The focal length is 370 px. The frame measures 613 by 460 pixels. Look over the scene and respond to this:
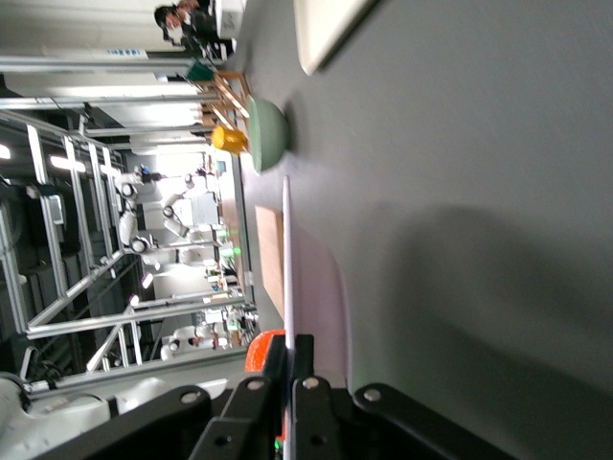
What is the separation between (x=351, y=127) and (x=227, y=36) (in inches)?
42.12

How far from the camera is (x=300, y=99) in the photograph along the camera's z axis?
0.54 metres

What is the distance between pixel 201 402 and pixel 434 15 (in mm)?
240

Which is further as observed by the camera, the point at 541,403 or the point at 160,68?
the point at 160,68

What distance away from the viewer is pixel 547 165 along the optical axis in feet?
0.53

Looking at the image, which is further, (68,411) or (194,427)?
(68,411)

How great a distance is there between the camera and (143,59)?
137.8 cm

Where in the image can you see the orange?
(261, 351)

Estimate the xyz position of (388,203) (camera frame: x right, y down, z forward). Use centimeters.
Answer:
(6.5, -2.3, 30.9)

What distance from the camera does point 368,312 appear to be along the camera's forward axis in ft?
1.22

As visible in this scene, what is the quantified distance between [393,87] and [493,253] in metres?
0.15

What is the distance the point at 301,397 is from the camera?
111 millimetres

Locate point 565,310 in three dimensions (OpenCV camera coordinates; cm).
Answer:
(11.1, 3.5, 16.0)

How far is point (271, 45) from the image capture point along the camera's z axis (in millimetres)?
689

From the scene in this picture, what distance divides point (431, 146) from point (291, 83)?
1.285 feet

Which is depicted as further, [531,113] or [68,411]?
[68,411]

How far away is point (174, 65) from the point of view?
138.5 cm

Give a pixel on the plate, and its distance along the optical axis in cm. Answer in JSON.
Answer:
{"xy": [287, 259], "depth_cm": 18.0}

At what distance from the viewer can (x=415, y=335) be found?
289mm
